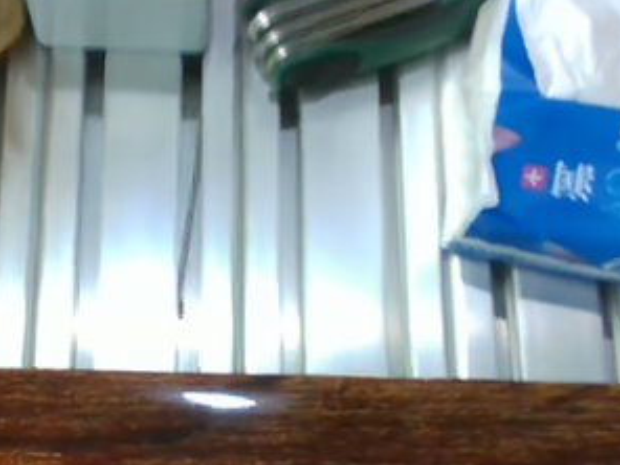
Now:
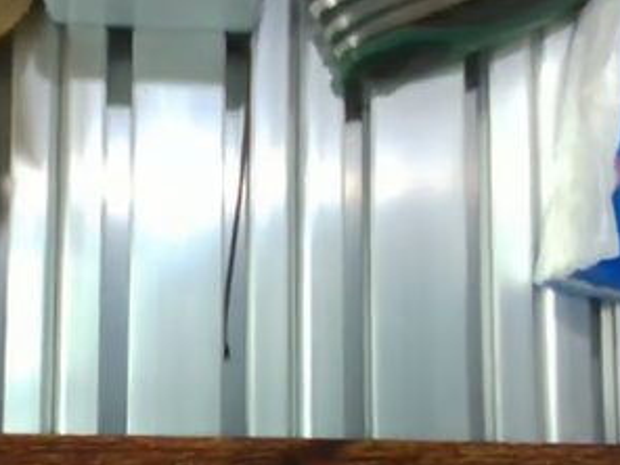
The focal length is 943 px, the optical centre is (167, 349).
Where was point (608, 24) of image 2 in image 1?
[484, 28]
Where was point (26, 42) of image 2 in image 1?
[18, 64]
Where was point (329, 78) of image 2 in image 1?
[267, 91]
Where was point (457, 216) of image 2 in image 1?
[375, 203]
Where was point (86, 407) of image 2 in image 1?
[60, 350]
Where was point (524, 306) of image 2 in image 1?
[434, 273]
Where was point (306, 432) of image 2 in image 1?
[249, 371]
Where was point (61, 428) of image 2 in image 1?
[38, 364]
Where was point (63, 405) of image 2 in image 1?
[39, 347]
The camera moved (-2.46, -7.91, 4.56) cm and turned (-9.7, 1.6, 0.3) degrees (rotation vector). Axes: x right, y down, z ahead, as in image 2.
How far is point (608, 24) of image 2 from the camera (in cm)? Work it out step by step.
Match in image 1: (484, 28)
Lens distortion: small
With the camera's turn undone = (484, 28) rotated by (9.7, -1.6, -0.3) degrees = (476, -161)
Parallax in y = -161 - 24 = -185 px
Pixels from centre = -161 - 349 = -510 px
Depth = (focal length · move down - pixels from centre · move ahead) / parallax = (943 · (-7.91) - (-510) · 4.56) / (-185) = (-7459.13 - (-2325.6)) / (-185) = -5133.53 / (-185) = 27.7 cm
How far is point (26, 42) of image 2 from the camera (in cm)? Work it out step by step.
Match in image 1: (18, 64)
Lens distortion: small
With the camera's turn undone = (18, 64) rotated by (9.7, -1.6, -0.3) degrees = (-23, -123)
Parallax in y = -123 - 42 = -165 px
Pixels from centre = -123 - 349 = -472 px
Depth = (focal length · move down - pixels from centre · move ahead) / parallax = (943 · (-7.91) - (-472) · 4.56) / (-165) = (-7459.13 - (-2152.32)) / (-165) = -5306.81 / (-165) = 32.2 cm
